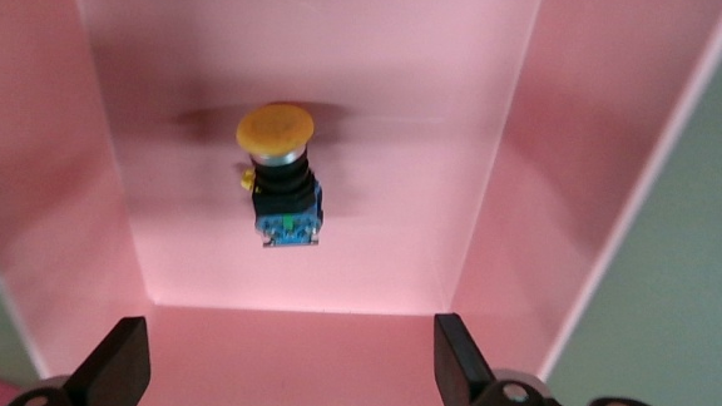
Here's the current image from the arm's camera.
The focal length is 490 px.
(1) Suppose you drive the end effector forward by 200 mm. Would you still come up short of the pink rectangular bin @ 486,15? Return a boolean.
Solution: false
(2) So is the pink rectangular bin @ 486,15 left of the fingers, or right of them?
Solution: My answer: right.
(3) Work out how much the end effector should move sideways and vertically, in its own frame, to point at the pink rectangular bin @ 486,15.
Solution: The gripper should go 89 mm to the right and 113 mm up.
